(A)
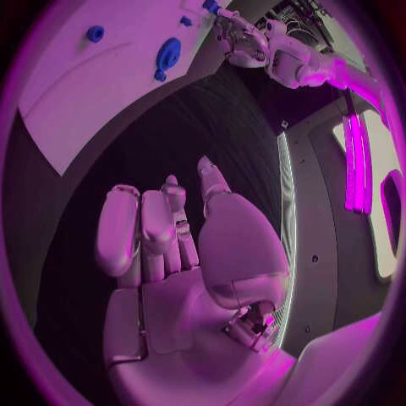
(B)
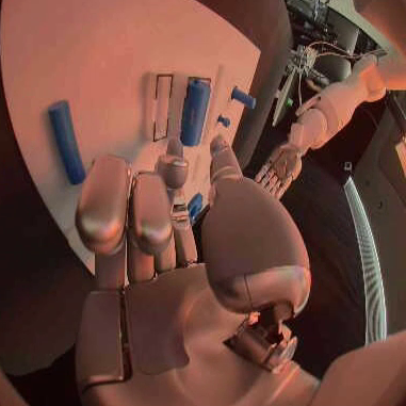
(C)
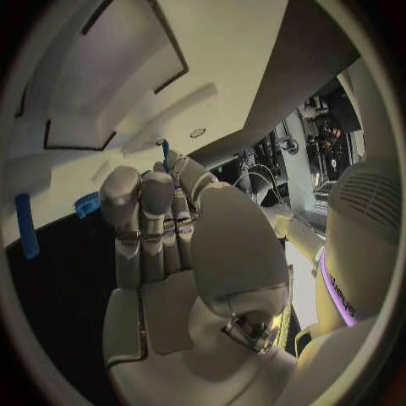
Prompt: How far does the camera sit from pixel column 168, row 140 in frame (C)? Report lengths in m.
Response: Somewhere near 0.13 m.

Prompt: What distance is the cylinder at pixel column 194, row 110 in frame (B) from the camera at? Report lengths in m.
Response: 0.14 m, roughly.

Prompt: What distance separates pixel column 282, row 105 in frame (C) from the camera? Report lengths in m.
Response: That's 0.15 m.

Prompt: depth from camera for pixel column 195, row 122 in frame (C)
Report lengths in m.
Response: Estimated at 0.12 m.

